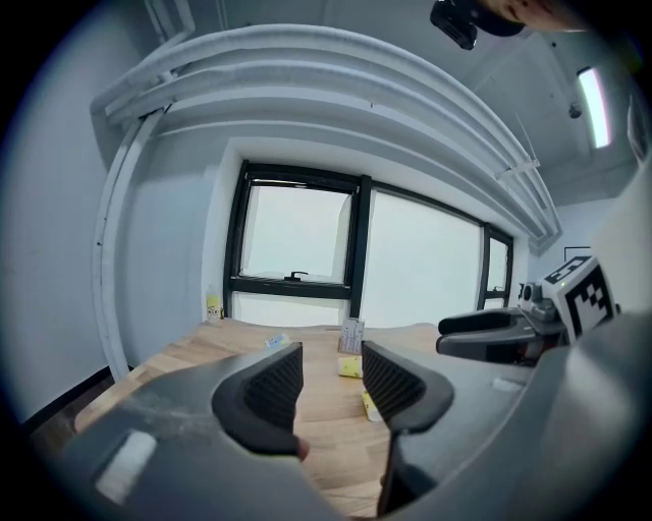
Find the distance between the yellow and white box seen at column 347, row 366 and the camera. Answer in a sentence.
The camera sees the yellow and white box seen at column 347, row 366 at a depth of 41.5 centimetres.

